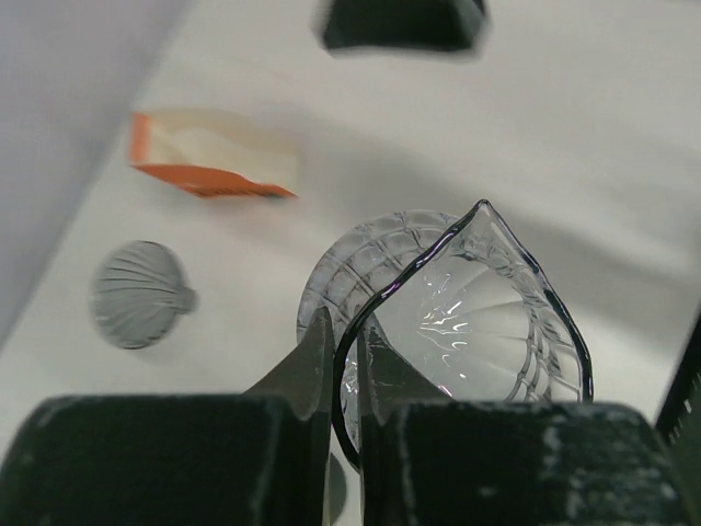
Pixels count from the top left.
Which sits further from the lens, the point at x=318, y=124 or the point at x=575, y=229?
A: the point at x=318, y=124
B: the point at x=575, y=229
Answer:
A
Check whether the distance from the camera to the point at x=322, y=96 exceeds 1.2 meters.
A: No
B: Yes
Answer:
A
How far do you reckon the point at x=322, y=96 is from the point at x=60, y=171?
A: 0.350 meters
B: 0.546 meters
Answer:
A
From the viewpoint of this shot, is the point at x=60, y=171 under 0.9 meters away?
A: Yes
B: No
Answer:
A
Report the depth value at the point at x=620, y=292.
A: 0.412 meters
B: 0.756 meters
Answer:
A
What's the distance between the point at x=620, y=292 and the point at x=318, y=124?
A: 0.130 meters
B: 0.375 meters
C: 0.263 meters
D: 0.185 meters
Answer:
B
Compute the depth of the point at x=11, y=160 in camera coordinates.
A: 2.136 meters
B: 0.489 meters
C: 1.022 meters
Answer:
B
Q: distance between the point at x=11, y=160 and the point at x=575, y=229?
A: 0.628 meters
B: 0.439 meters
Answer:
A
